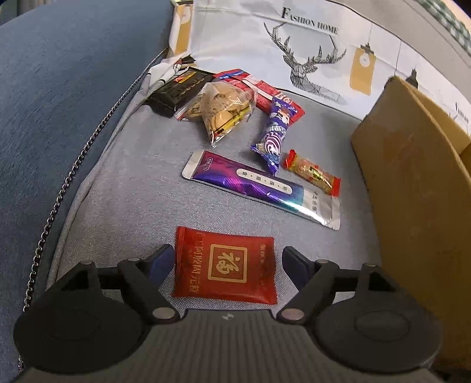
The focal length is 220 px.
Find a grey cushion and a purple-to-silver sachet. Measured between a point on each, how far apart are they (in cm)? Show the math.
Grey cushion: pixel (124, 183), depth ≈ 18.9 cm
Purple-to-silver sachet: pixel (260, 188), depth ≈ 20.2 cm
Offset in the image plane ≈ 12.9 cm
Depth offset = 20.2 − 18.9 = 1.3 cm
Distance = √(offset in the image plane² + depth offset²) = √(12.9² + 1.3²) = 13.0 cm
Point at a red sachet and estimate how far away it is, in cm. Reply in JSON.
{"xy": [225, 270], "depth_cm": 15.3}
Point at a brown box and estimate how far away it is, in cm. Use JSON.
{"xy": [412, 183], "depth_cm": 16.6}
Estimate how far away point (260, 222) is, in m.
0.19
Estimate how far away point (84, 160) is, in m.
0.17
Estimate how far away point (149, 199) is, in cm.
18.6
